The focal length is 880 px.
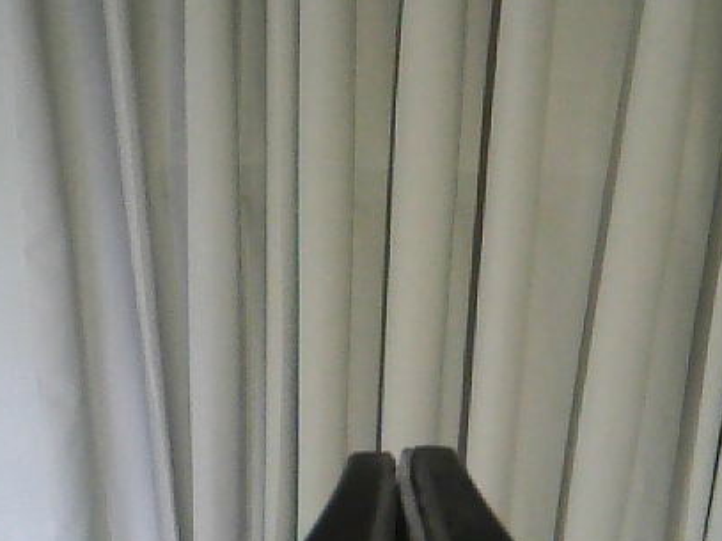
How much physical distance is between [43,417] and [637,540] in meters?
0.78

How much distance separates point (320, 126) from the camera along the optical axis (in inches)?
40.24

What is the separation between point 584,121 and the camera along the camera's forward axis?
1054mm

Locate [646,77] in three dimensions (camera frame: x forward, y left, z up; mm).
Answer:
(1024, -336, 227)

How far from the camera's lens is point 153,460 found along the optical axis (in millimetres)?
1149

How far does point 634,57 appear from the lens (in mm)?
1026

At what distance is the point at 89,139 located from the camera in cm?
101.6

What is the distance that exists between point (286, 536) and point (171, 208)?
460 mm

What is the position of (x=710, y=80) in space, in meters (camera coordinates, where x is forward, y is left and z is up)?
(1.044, -0.419, 0.228)

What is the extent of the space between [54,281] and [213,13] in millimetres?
354

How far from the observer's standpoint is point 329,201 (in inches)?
41.09

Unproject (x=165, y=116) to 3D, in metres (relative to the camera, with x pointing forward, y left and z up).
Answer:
(1.033, 0.224, 0.178)

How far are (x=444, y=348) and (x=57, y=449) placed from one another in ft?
1.59

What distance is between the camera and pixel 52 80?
984mm

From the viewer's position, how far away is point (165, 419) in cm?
114.4

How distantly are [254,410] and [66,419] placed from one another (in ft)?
0.73

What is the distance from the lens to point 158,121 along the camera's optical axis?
1.03m

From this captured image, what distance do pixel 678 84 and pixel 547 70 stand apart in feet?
0.52
